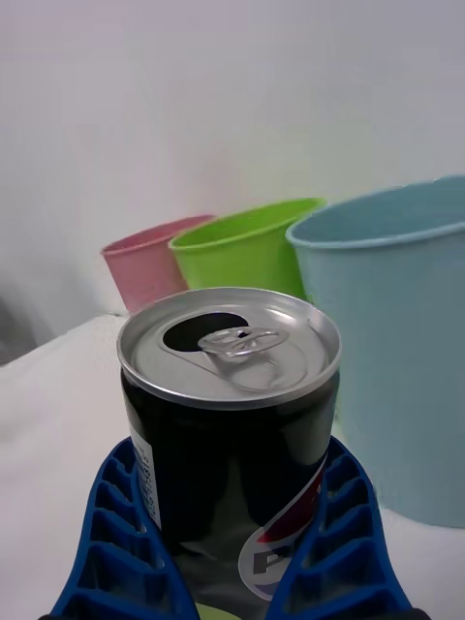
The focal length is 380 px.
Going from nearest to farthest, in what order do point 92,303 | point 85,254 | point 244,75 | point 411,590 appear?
1. point 411,590
2. point 244,75
3. point 85,254
4. point 92,303

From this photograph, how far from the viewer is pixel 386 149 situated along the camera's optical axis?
38.6 centimetres

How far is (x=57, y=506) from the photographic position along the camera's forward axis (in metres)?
0.41

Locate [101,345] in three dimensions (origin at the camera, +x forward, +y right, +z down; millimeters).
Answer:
(829, -277, 71)

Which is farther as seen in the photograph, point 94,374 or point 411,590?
point 94,374

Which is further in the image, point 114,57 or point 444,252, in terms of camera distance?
point 114,57

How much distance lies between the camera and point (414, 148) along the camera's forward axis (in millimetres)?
369

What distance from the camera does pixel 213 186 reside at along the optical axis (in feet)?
1.86

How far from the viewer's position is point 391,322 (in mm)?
219

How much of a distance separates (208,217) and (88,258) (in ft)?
1.70

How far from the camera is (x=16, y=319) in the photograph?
176.6 cm

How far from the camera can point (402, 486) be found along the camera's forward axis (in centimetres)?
27.6

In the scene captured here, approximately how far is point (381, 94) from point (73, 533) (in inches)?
20.52

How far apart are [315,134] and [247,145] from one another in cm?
10.1

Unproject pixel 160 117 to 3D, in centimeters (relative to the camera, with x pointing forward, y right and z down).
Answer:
(57.6, -10.4, -29.8)

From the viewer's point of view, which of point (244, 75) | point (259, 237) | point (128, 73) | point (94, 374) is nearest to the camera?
point (259, 237)

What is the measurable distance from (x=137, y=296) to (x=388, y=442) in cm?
33.7

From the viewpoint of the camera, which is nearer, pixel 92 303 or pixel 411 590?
pixel 411 590

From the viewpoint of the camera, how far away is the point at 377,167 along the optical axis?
0.40 metres

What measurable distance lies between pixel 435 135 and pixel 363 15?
0.423 ft

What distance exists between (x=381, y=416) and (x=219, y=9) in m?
0.47

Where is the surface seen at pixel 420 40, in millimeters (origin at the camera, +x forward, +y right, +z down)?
(328, 168, -238)

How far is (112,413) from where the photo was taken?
554 mm
